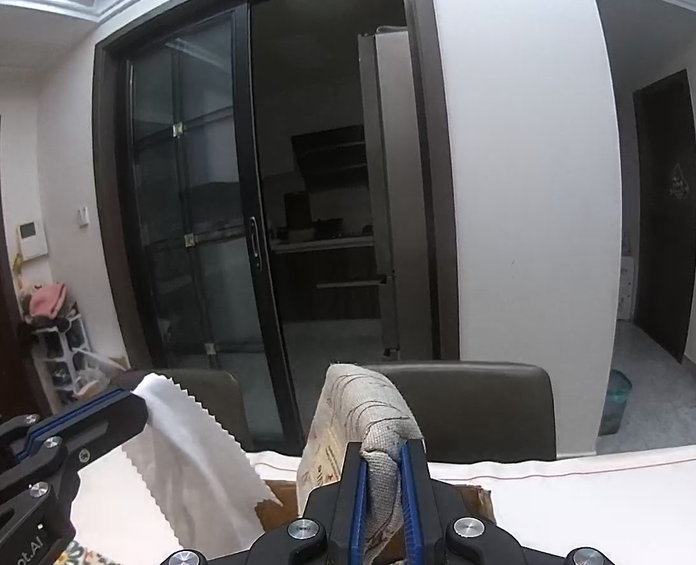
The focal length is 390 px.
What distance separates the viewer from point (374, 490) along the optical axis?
0.105m

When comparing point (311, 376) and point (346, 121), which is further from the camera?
point (346, 121)

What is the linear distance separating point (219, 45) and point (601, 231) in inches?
64.78

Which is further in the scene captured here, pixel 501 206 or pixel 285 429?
pixel 285 429

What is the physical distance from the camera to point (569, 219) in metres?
1.136

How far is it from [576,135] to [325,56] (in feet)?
8.314

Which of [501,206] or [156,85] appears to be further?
[156,85]

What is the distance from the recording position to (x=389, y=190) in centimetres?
149.8

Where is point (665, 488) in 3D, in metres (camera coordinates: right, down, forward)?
(0.447, 0.271, 0.358)

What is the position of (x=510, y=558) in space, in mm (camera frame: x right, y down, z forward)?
(32, 54, 59)

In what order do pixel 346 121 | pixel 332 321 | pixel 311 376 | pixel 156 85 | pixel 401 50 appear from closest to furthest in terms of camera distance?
pixel 401 50 < pixel 156 85 < pixel 311 376 < pixel 346 121 < pixel 332 321

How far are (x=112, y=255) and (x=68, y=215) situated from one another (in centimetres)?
39.0

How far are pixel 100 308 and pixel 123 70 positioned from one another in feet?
3.917

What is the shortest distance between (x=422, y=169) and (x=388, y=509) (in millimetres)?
1348

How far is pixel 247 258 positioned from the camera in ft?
5.193

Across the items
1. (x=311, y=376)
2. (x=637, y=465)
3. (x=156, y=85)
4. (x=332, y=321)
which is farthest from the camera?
(x=332, y=321)

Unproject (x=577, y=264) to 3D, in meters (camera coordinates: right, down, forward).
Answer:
(0.762, -0.086, 1.158)

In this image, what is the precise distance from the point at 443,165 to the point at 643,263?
264.1 cm

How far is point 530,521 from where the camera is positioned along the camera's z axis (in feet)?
1.250

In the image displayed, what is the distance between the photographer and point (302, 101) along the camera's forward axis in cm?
331.2

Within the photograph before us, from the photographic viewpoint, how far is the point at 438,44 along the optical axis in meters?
1.118

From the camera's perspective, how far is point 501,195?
3.877ft

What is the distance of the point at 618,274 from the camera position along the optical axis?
112.0 centimetres
